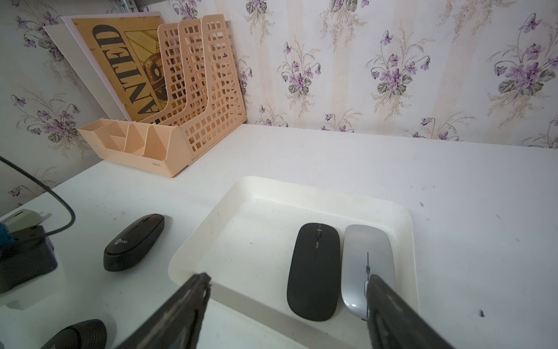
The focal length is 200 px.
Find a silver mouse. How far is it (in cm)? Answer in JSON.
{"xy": [367, 246], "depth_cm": 25.1}
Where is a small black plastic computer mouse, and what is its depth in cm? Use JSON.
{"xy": [84, 335], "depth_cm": 20.7}
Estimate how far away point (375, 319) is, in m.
0.080
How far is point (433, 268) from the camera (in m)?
0.237
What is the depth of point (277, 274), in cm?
25.4
